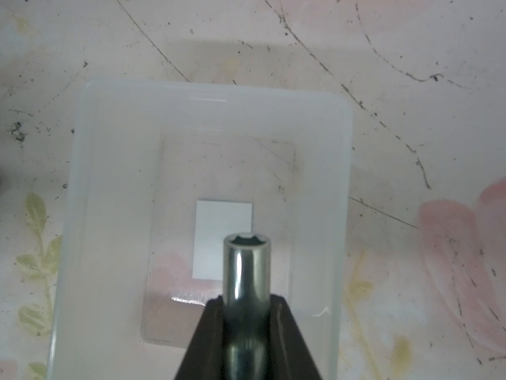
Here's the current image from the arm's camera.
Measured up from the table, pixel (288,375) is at 11.7 cm.
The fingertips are 8.2 cm off the table.
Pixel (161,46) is 0.0 cm above the table.
